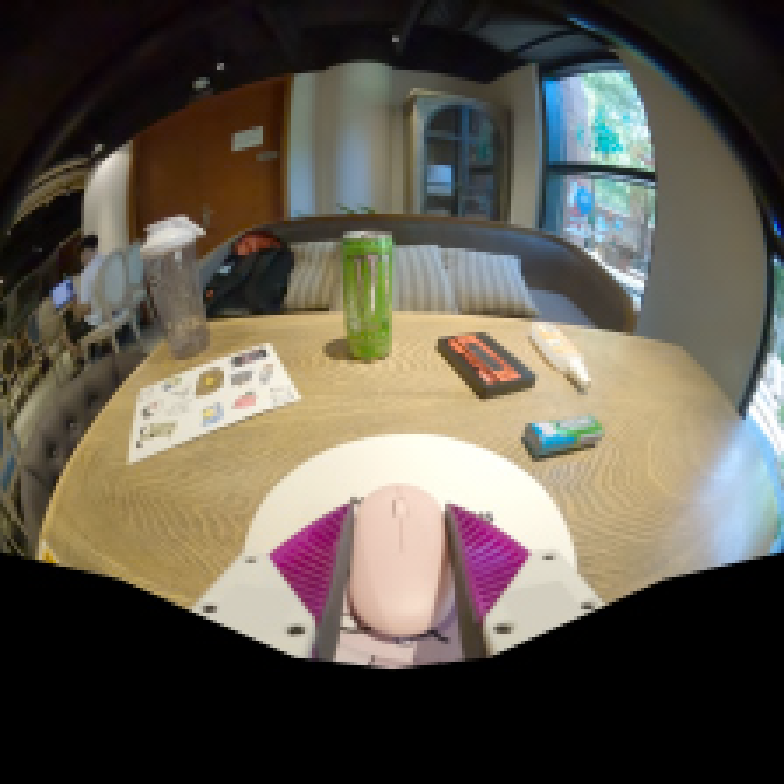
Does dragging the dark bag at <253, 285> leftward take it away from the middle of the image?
yes
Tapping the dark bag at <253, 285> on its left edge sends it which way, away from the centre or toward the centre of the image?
toward the centre
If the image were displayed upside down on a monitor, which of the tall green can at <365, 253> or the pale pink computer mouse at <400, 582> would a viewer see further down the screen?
the tall green can
